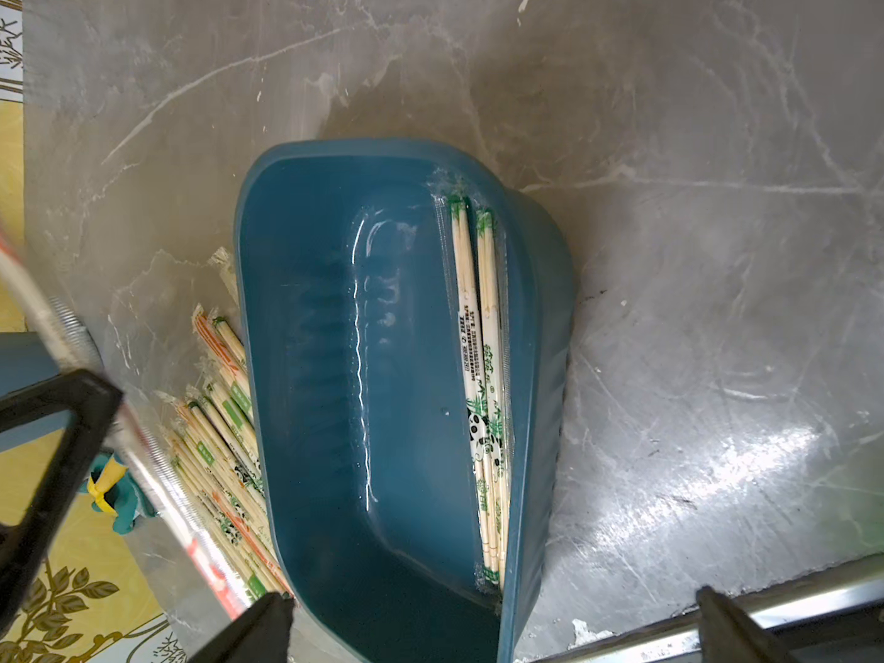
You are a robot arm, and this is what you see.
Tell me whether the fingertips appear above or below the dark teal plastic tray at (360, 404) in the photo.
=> below
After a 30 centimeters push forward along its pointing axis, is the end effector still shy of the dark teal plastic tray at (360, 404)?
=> nope
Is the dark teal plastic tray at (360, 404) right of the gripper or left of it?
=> left
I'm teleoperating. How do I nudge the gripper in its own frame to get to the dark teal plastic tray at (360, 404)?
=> left by 7.7 centimeters; down by 5.0 centimeters; forward by 17.1 centimeters
